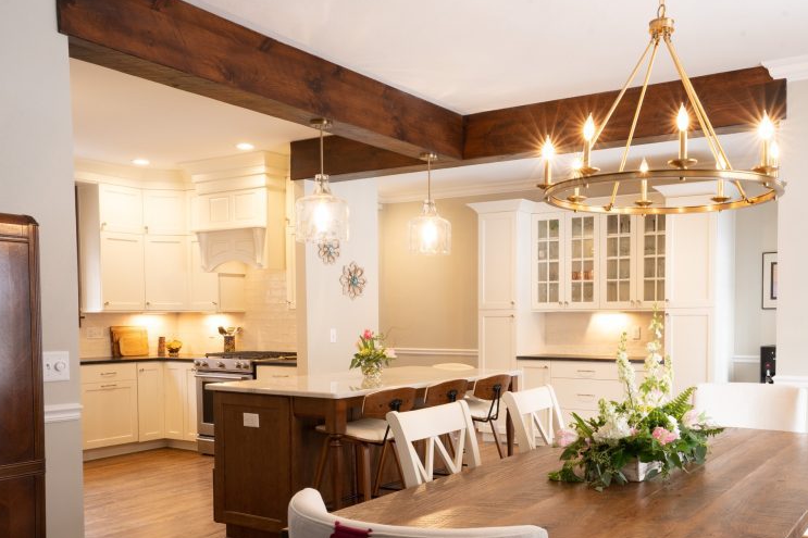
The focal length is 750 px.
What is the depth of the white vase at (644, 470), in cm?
218.8
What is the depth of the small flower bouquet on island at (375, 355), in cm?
441.4
